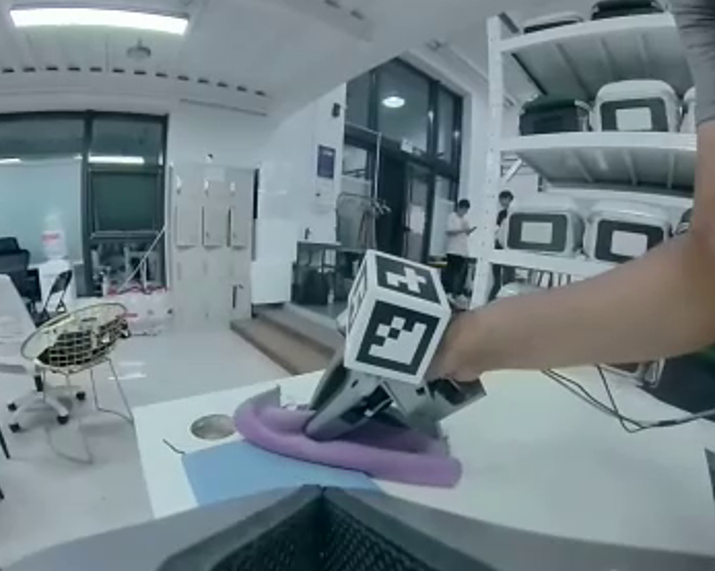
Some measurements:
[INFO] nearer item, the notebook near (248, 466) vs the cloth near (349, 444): the notebook
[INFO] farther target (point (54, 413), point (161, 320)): point (161, 320)
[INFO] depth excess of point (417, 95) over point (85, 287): 3.32 meters
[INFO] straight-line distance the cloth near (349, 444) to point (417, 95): 7.31 meters
